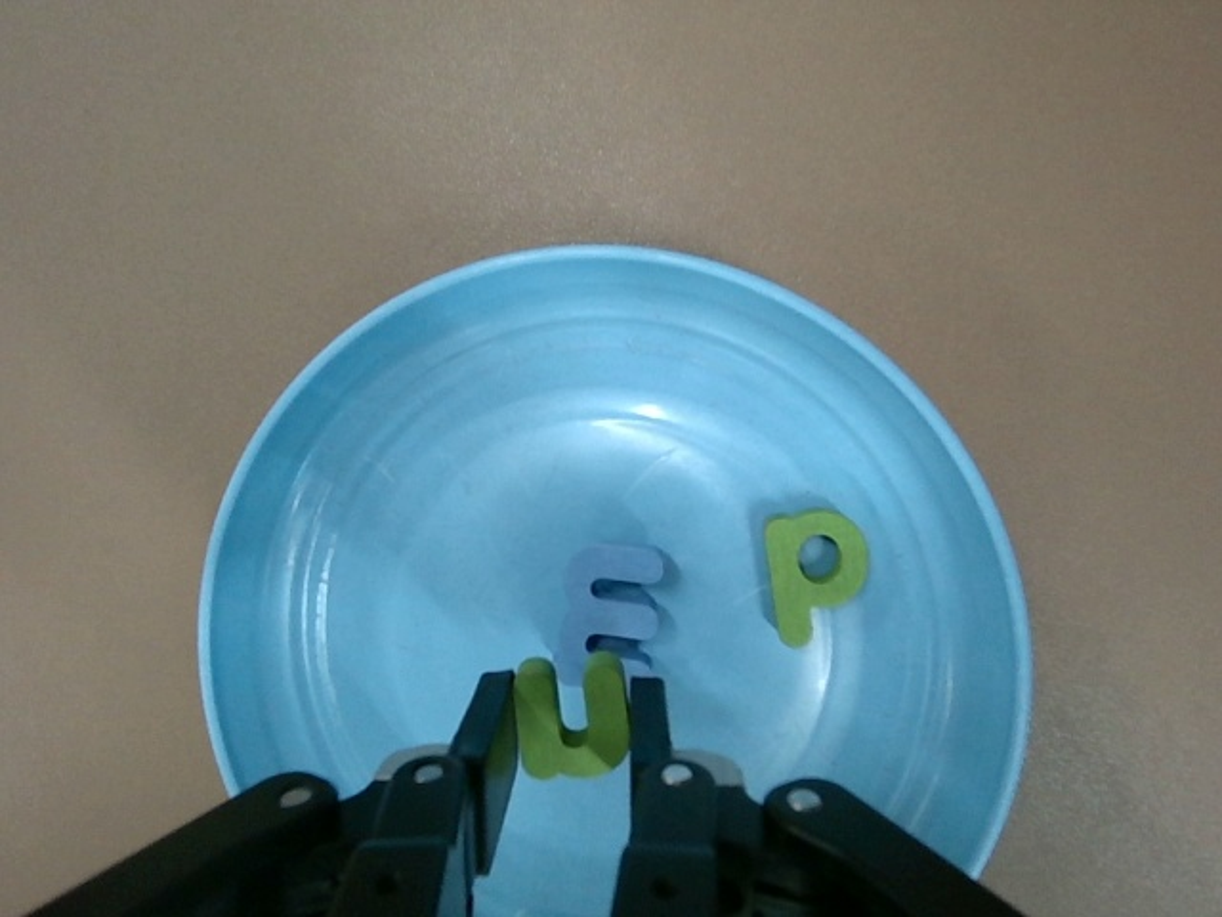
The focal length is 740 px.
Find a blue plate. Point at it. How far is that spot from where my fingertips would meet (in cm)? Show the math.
Where the fingertips would meet: pixel (570, 746), depth: about 16.4 cm
Blue plate: pixel (548, 402), depth: about 19.0 cm
Ahead = object depth - fingertip depth = 19.0 - 16.4 = 2.6 cm
Right of the fingertips: about -0.7 cm
Down from the fingertips: about -7.9 cm
Total distance = sqrt(ahead^2 + right^2 + down^2) = sqrt(2.6^2 + (-0.7)^2 + (-7.9)^2) = 8.3 cm
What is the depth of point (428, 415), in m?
0.19
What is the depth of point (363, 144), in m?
0.20
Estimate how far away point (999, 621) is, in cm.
16.7
